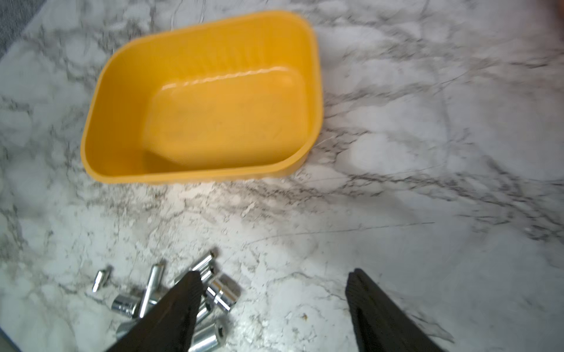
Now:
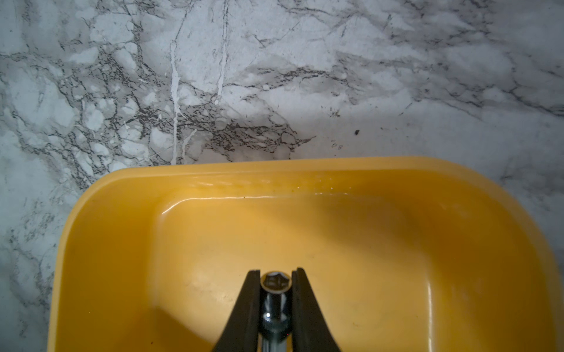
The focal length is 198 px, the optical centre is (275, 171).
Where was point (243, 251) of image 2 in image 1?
[202, 110]
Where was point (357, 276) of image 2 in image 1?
[266, 112]
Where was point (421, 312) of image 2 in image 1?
[299, 124]
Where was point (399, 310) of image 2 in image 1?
[288, 125]
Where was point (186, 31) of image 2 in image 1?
[181, 9]
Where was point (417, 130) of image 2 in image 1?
hidden
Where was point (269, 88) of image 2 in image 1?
hidden
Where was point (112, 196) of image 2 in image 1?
[130, 59]
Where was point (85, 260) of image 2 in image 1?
[110, 89]
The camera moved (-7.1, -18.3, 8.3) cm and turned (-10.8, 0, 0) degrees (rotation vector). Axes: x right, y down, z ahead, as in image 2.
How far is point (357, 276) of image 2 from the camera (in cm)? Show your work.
In image 1: (266, 112)
Lens distortion: small, but non-square pixels can throw off triangulation
Estimated depth: about 14.3 cm
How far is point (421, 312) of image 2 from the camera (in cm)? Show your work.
In image 1: (299, 124)
Lens distortion: small, but non-square pixels can throw off triangulation
Estimated depth: about 13.3 cm
